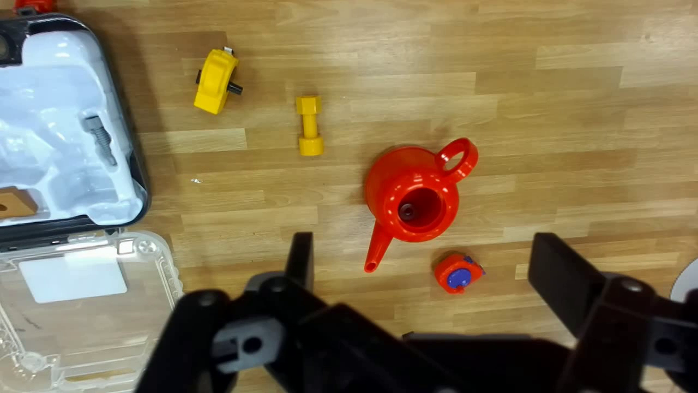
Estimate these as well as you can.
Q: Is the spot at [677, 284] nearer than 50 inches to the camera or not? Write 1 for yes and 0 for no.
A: 1
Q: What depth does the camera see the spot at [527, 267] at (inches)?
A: ~23.2 inches
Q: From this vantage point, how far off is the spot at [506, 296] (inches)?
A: ~23.9 inches
